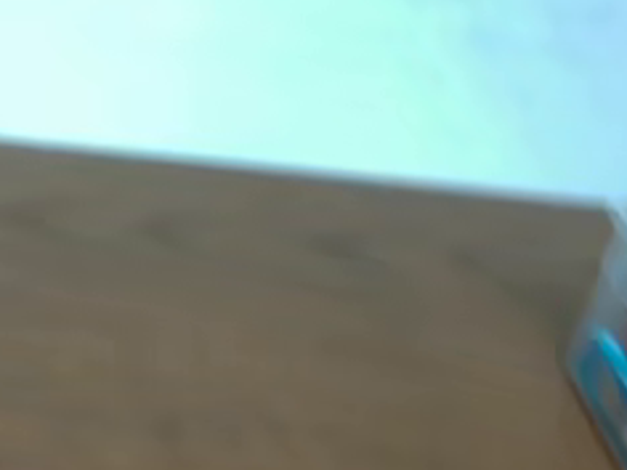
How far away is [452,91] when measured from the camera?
0.637 meters

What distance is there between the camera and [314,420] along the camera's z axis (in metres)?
0.424

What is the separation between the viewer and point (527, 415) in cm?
46.3

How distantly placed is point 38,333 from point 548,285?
334 mm

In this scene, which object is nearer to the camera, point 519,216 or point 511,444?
point 511,444

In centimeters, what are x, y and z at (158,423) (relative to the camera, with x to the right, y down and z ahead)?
(-7.4, 8.9, 39.7)

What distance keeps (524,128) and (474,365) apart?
9.25 inches

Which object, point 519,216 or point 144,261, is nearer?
point 144,261

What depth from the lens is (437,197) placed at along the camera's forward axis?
0.662 m

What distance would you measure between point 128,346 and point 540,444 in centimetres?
21.7

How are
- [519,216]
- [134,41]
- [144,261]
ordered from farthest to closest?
1. [519,216]
2. [134,41]
3. [144,261]

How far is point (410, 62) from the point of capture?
24.43 inches

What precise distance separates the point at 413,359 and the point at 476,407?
0.148 ft

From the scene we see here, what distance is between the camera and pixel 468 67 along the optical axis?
24.78 inches

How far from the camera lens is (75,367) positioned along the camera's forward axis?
41.7cm

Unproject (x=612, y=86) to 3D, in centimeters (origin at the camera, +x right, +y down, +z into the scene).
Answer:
(21.2, -10.5, 65.6)

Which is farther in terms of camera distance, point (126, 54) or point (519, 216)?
point (519, 216)

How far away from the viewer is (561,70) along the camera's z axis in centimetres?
64.3

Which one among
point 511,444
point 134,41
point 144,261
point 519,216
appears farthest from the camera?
point 519,216

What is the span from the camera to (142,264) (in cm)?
50.8

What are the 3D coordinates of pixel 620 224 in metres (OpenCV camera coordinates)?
(0.154, -0.004, 0.458)

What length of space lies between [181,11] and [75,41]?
74 millimetres

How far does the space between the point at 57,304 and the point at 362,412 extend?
174 mm
